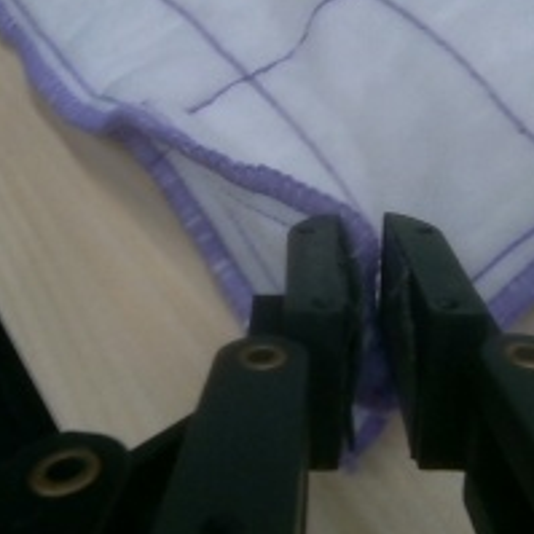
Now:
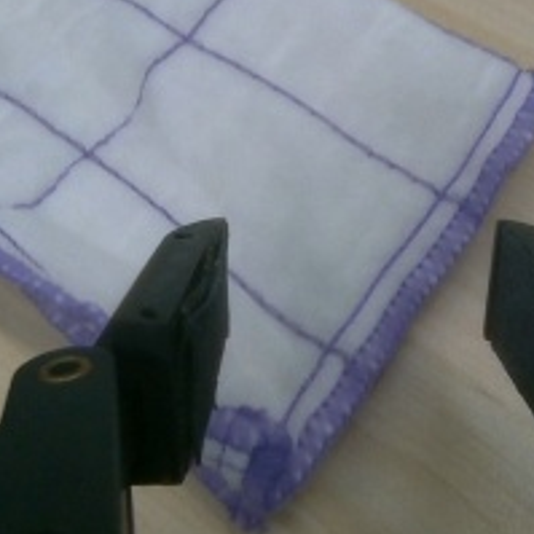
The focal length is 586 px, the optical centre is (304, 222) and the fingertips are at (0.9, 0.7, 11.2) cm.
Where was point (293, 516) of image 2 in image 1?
[379, 464]
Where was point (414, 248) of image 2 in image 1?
out of view
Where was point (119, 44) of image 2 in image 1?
out of view
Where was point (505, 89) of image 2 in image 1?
out of view
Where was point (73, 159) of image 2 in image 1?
[233, 79]
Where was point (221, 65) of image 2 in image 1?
[390, 11]
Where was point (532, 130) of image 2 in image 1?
out of view
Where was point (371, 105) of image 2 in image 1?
out of view
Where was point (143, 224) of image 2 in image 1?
[291, 152]
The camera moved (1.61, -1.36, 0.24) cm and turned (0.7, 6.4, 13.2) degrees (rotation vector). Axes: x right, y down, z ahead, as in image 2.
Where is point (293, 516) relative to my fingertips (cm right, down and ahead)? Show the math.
Same point in image 1: (379, 464)
Lens distortion: small
Corrected for the turn = (379, 464) rotated by (-0.7, -6.4, -13.2) degrees = (367, 453)
Disparity in x = 367 − 293 = 74 px
Pixels from centre = 367 − 304 = 63 px
Depth = (focal length × move right − pixels from centre × move ahead) / disparity = (586 × 1.61 − 63 × 0.24) / 74 = (943.46 − 15.12) / 74 = 928.34 / 74 = 12.5 cm
Right of the camera = (x − centre x) × depth / focal length = (293 − 304) × 12.5 / 586 = -0.2 cm
Down from the camera = (y − centre y) × depth / focal length = (516 − 222) × 12.5 / 586 = 6.3 cm
Offset = (right, down, depth) − fingertips = (-0.2, 6.3, 12.5) − (0.9, 0.7, 11.2) = (-1.1, 5.6, 1.3) cm
Between the fingers? no
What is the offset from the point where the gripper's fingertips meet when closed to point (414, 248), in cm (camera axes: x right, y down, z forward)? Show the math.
Same point in image 1: out of view, so can't triangulate
Estimated depth ≈ 14.3 cm
Right of the camera = (x − centre x) × depth / focal length = (414 − 304) × 14.3 / 586 = 2.7 cm
Down from the camera = (y − centre y) × depth / focal length = (248 − 222) × 14.3 / 586 = 0.6 cm
Offset = (right, down, depth) − fingertips = (2.7, 0.6, 14.3) − (0.9, 0.7, 11.2) = (1.8, -0.1, 3.1) cm
Between the fingers? no
